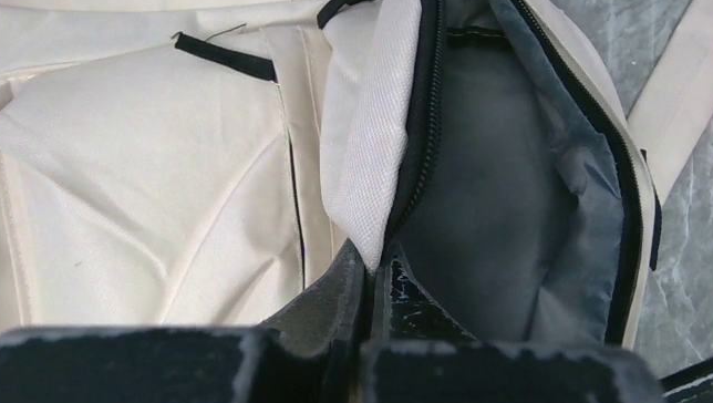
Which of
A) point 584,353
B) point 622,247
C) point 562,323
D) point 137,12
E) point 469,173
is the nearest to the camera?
point 584,353

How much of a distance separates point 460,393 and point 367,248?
94 millimetres

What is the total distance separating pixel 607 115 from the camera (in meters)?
0.220

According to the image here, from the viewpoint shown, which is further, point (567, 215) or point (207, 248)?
point (207, 248)

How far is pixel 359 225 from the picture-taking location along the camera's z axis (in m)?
0.130

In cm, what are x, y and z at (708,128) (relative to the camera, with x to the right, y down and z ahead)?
(23.7, -4.9, 29.8)

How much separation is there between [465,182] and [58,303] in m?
0.257

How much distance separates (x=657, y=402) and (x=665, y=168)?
0.331 metres

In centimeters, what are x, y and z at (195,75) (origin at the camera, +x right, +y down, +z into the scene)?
(-9.3, -7.4, 28.7)

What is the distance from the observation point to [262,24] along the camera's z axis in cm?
28.9

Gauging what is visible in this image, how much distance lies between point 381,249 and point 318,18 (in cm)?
19.8

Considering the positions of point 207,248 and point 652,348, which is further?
point 652,348

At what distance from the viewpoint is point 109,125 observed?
0.951 ft

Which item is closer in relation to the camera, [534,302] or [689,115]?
[534,302]

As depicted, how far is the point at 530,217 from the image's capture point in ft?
0.878

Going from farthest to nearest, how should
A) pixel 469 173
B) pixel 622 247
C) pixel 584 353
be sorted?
pixel 469 173 > pixel 622 247 > pixel 584 353

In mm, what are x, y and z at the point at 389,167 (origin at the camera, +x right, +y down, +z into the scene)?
(9, -9, 131)

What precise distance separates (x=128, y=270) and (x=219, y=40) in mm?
146

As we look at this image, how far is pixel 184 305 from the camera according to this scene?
28.4 centimetres

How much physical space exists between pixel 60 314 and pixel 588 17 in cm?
38.5

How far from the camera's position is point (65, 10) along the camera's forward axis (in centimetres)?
30.2

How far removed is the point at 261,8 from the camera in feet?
0.943

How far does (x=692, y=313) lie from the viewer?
303mm
